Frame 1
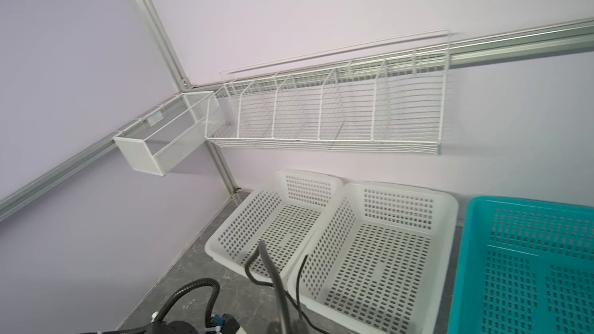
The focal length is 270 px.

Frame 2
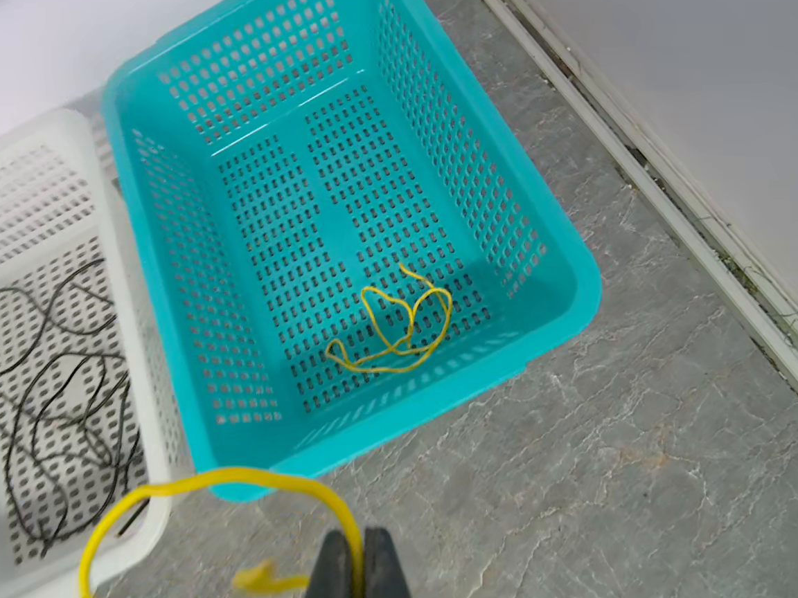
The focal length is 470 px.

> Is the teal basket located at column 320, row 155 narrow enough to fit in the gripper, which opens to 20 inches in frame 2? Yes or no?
yes
